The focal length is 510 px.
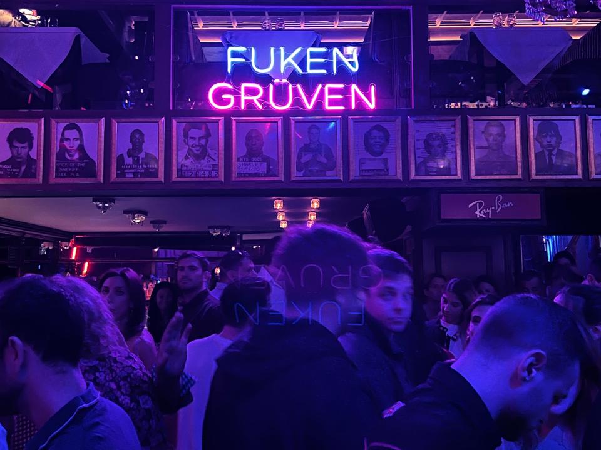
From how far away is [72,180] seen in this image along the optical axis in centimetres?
652

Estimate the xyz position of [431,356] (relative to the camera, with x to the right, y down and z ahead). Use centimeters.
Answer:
(80, 81, 311)

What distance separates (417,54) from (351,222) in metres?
3.58

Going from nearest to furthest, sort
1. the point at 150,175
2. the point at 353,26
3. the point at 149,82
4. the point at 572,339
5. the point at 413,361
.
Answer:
the point at 572,339 → the point at 413,361 → the point at 150,175 → the point at 149,82 → the point at 353,26

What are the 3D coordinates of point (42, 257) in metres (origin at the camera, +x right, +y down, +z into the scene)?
(-5.93, 0.74, 11.61)

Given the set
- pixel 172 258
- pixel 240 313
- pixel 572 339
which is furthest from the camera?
pixel 172 258

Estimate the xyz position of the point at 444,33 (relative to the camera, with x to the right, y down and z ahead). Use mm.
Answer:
(2812, -3756, 9898)

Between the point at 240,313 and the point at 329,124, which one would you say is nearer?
the point at 240,313

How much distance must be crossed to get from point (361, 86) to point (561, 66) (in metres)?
3.22

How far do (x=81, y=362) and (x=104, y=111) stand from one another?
5319 mm

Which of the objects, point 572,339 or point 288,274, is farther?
point 288,274

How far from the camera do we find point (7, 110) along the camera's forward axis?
6.63 metres

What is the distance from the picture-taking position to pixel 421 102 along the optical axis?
22.8 feet

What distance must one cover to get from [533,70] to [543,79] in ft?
2.97

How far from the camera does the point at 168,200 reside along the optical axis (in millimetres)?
7887

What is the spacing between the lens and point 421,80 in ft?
23.1

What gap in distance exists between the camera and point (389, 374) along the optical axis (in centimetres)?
206

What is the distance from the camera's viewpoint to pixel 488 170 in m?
6.59

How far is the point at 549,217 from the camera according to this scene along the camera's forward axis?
838 centimetres

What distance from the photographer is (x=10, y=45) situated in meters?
7.24

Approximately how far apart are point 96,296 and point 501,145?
594 centimetres

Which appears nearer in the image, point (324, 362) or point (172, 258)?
point (324, 362)

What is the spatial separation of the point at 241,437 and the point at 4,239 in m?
11.3
